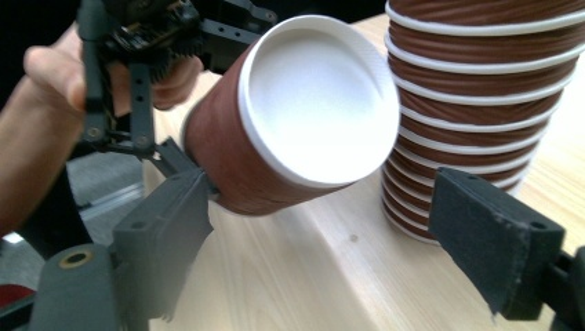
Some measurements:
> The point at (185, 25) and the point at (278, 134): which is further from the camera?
point at (185, 25)
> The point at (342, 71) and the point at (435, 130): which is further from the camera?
point at (435, 130)
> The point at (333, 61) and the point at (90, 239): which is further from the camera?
point at (90, 239)
